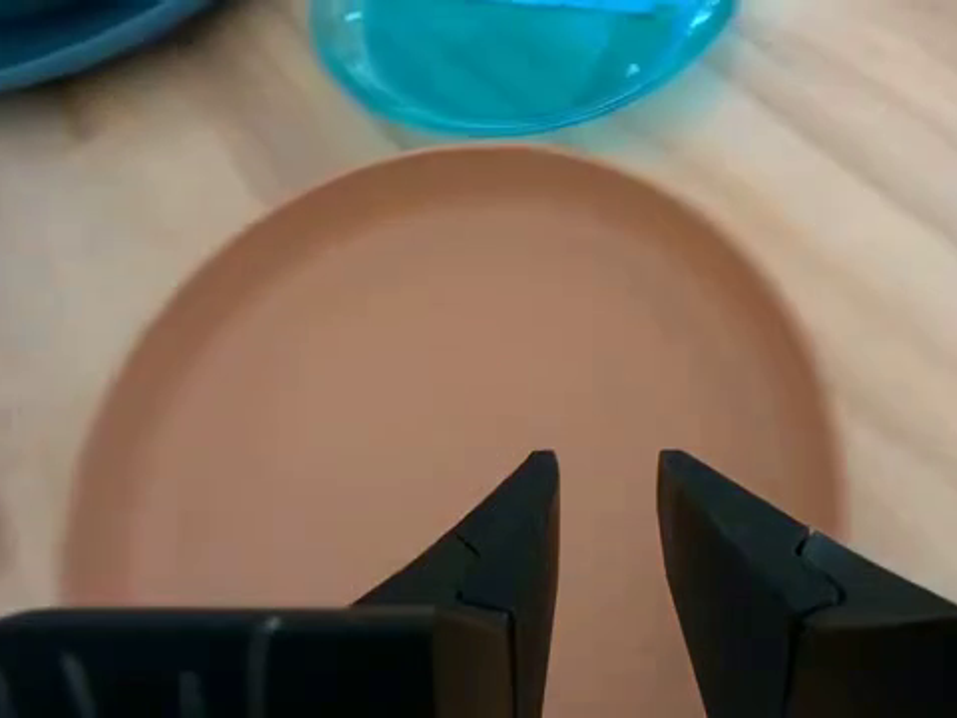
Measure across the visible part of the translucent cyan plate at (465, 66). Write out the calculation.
Real size ≈ 12.8 cm
Edges: (329, 67), (680, 67)
Apparent size = 680 - 329 = 351 px
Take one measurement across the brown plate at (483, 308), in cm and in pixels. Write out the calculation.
Real size ≈ 19.3 cm
Edges: (144, 337), (833, 499)
Apparent size = √((833 - 144)² + (499 - 337)²) = 708 px
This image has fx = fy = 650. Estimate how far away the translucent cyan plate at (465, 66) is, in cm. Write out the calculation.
Depth = focal length × real size / apparent size = 650 × 12.8 / 351 = 23.7 cm
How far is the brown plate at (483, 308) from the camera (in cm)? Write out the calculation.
Depth = focal length × real size / apparent size = 650 × 19.3 / 708 = 17.7 cm
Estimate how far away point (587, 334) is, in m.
0.18
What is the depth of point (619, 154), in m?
0.21
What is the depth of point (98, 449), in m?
0.18
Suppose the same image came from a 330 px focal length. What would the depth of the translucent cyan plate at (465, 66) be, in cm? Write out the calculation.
Depth = focal length × real size / apparent size = 330 × 12.8 / 351 = 12.0 cm
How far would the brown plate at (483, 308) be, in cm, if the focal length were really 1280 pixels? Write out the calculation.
Depth = focal length × real size / apparent size = 1280 × 19.3 / 708 = 34.9 cm
